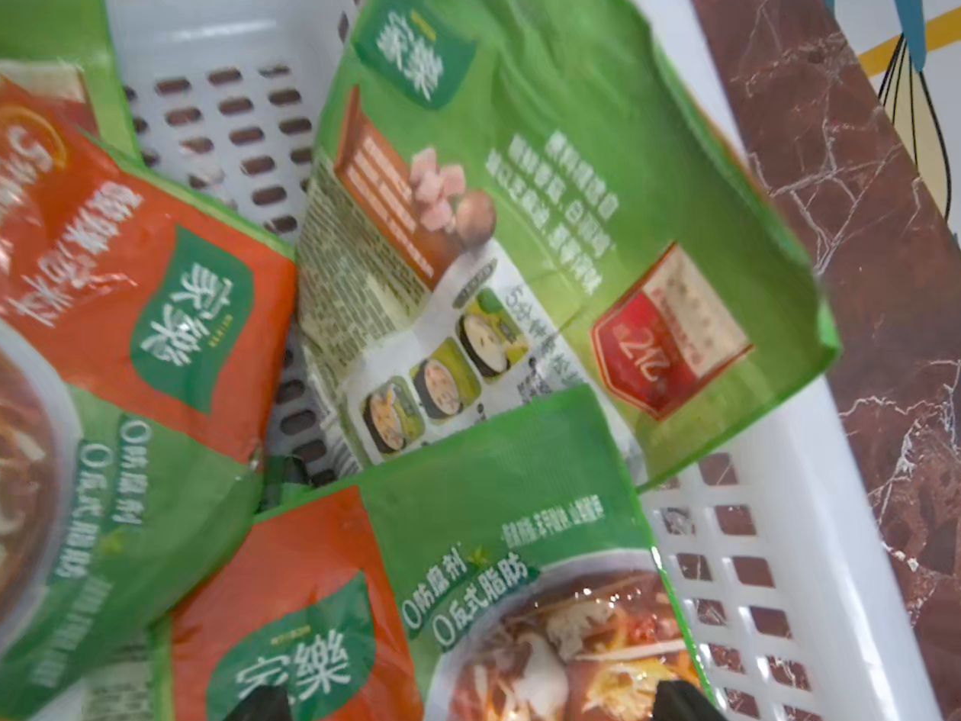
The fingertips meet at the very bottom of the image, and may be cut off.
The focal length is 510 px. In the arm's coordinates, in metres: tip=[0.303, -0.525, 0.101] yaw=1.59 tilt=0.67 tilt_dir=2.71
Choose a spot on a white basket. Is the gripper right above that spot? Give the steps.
White basket: pixel (229, 31)
Going straight down, the gripper lands at: (431, 655)
Error right in the image ≈ -0.057 m
Error up in the image ≈ 0.170 m
Image right, in the arm's axes = (cos(yaw), sin(yaw)) = (cos(1.59), sin(1.59)) = (-0.019, 1.000)
Image up, in the arm's axes = (-sin(yaw), cos(yaw)) = (-1.000, -0.019)
Move = error right × image right + error up × image up = -0.057 × (-0.019, 1.000) + 0.170 × (-1.000, -0.019) = (-0.169, -0.060) m
Goal = tip + move = (0.303, -0.525) + (-0.169, -0.060) = (0.134, -0.585) m
Length of the move = √((-0.169)² + (-0.060)²) = 0.179 m
Lined up (within 0.02 m)? 0.179 ≥ 0.02, so no
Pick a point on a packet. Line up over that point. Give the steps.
Packet: pixel (544, 238)
Going straight down, the gripper lands at: (431, 655)
Error right in the image ≈ 0.014 m
Error up in the image ≈ 0.084 m
Image right, in the arm's axes = (cos(yaw), sin(yaw)) = (cos(1.59), sin(1.59)) = (-0.019, 1.000)
Image up, in the arm's axes = (-sin(yaw), cos(yaw)) = (-1.000, -0.019)
Move = error right × image right + error up × image up = 0.014 × (-0.019, 1.000) + 0.084 × (-1.000, -0.019) = (-0.084, 0.012) m
Goal = tip + move = (0.303, -0.525) + (-0.084, 0.012) = (0.219, -0.513) m
Length of the move = √((-0.084)² + 0.012²) = 0.085 m
Already lined up (within 0.02 m)? 0.085 ≥ 0.02, so no
